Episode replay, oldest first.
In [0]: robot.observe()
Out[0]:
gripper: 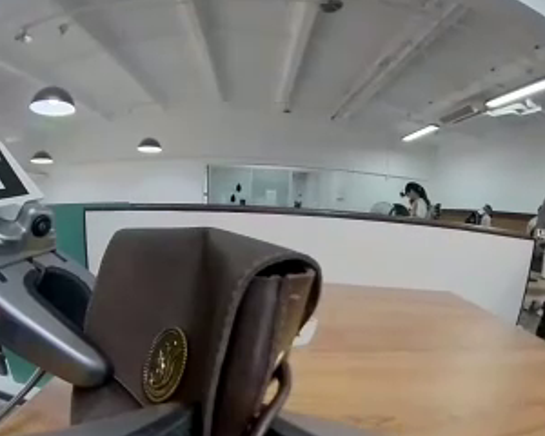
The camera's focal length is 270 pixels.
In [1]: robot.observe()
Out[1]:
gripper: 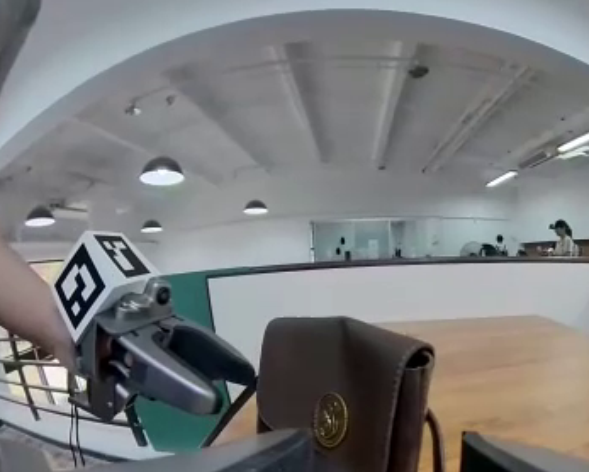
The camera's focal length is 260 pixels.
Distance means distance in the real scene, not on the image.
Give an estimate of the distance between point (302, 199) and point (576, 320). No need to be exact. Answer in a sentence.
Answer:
A straight line from point (302, 199) to point (576, 320) would be 6.0 metres long.
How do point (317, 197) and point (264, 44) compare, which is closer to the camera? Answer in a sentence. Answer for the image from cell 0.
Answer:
Between point (317, 197) and point (264, 44), the one more in the foreground is point (264, 44).
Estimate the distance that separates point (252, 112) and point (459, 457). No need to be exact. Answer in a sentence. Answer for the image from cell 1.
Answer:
The segment joining point (252, 112) and point (459, 457) has a length of 5.3 metres.
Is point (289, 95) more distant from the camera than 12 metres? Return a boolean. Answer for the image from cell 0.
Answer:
false
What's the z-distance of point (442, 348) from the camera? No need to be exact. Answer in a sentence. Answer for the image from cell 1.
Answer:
The camera is separated from point (442, 348) by 0.5 metres.
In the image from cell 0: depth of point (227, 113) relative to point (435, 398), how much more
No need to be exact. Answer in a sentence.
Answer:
The difference in camera distance, point (227, 113) minus point (435, 398), is 5.7 metres.
